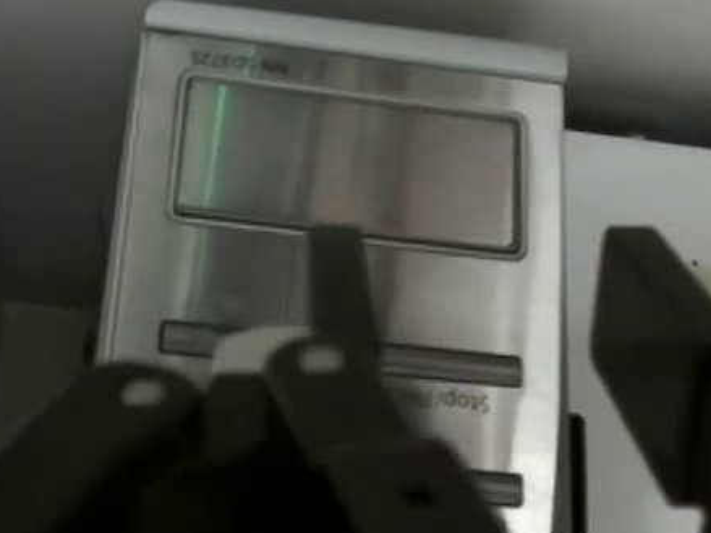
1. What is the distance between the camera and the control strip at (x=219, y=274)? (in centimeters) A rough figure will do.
Seen from the camera, the control strip at (x=219, y=274) lies at a depth of 22 cm.
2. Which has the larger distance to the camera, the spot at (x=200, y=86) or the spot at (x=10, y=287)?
Between the spot at (x=200, y=86) and the spot at (x=10, y=287), the more distant from the lens is the spot at (x=10, y=287).
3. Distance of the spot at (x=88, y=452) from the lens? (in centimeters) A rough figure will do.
The distance from the camera to the spot at (x=88, y=452) is 11 cm.
